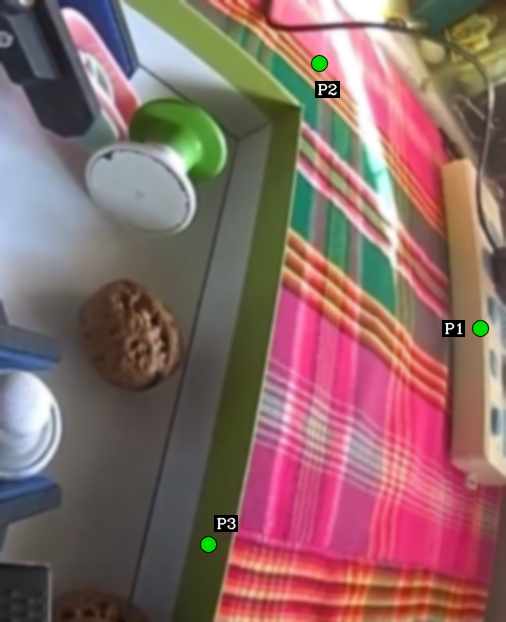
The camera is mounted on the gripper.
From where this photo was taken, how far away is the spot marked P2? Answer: 30.4 cm
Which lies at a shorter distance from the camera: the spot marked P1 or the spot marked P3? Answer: The spot marked P3
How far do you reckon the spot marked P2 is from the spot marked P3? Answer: 28.7 cm
